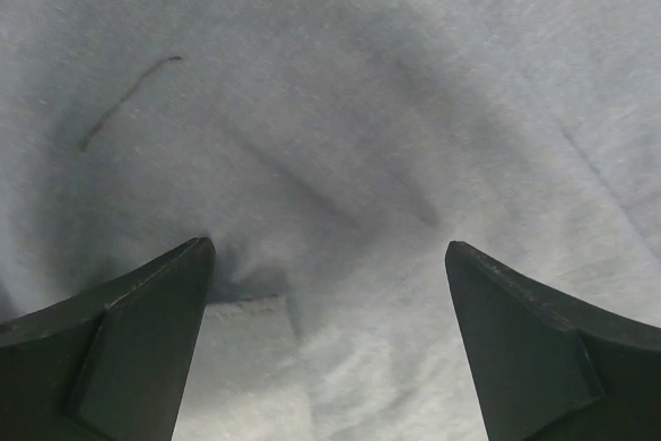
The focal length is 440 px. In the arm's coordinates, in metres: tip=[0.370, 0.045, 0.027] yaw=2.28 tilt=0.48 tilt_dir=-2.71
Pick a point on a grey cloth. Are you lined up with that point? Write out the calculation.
Grey cloth: at (390, 91)
Spot straight below the gripper: (324, 234)
Offset right in the picture ≈ 0.021 m
Offset up in the picture ≈ 0.051 m
Picture right, in the arm's axes = (cos(yaw), sin(yaw)) = (cos(2.28), sin(2.28)) = (-0.651, 0.759)
Picture up, in the arm's axes = (-sin(yaw), cos(yaw)) = (-0.759, -0.651)
Move = offset right × picture right + offset up × picture up = 0.021 × (-0.651, 0.759) + 0.051 × (-0.759, -0.651) = (-0.052, -0.017) m
Target = tip + move = (0.370, 0.045) + (-0.052, -0.017) = (0.318, 0.028) m
Length of the move = √((-0.052)² + (-0.017)²) = 0.055 m
Lined up (within 0.02 m)? 0.055 ≥ 0.02, so no
